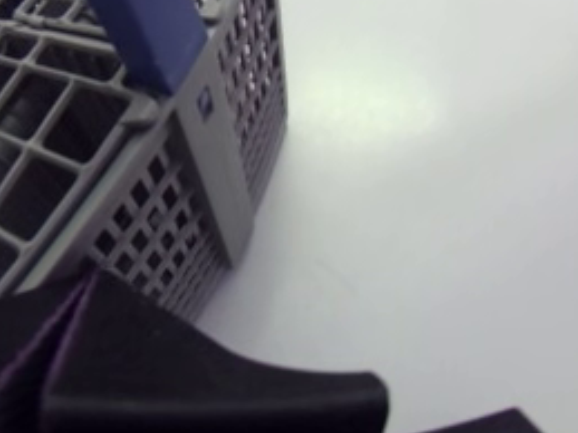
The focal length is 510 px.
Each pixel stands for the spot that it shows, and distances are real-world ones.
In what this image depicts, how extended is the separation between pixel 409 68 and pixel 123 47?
0.189 m

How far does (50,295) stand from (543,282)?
200 mm

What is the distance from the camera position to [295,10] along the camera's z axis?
27.1 centimetres

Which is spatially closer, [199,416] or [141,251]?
[199,416]

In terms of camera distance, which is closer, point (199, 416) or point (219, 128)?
point (199, 416)

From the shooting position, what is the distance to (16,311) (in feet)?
0.225

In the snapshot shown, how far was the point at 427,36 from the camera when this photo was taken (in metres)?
0.260

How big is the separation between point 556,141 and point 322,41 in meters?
0.136

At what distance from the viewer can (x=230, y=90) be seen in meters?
0.140

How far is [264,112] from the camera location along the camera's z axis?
185 mm

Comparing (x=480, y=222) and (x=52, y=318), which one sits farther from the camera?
(x=480, y=222)

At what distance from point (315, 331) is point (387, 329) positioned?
0.029 metres

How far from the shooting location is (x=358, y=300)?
0.205 meters

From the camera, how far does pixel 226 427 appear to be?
0.042 m

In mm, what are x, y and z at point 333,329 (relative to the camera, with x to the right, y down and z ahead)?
(19, 45, 200)

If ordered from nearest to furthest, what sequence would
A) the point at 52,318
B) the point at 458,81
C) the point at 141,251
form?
the point at 52,318
the point at 141,251
the point at 458,81

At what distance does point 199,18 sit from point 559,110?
0.213m

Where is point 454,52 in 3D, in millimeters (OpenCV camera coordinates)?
(94, -82, 255)

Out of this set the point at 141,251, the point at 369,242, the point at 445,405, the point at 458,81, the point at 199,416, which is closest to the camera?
the point at 199,416

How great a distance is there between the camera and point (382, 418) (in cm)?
4.6

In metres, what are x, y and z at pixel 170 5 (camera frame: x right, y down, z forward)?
(-0.022, -0.042, 0.093)

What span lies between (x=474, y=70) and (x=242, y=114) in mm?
154

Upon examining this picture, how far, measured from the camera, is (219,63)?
0.131 meters
